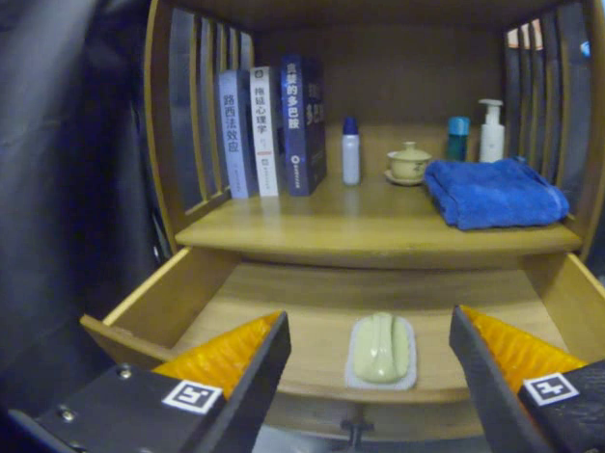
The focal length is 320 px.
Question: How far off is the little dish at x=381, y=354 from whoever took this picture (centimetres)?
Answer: 29.9

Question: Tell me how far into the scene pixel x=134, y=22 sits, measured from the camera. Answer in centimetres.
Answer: 55.1

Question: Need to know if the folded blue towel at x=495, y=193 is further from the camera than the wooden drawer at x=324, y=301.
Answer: No.

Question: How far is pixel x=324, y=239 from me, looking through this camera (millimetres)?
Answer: 384

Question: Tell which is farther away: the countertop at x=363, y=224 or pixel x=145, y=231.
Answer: pixel x=145, y=231

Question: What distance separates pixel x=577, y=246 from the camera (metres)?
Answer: 0.281

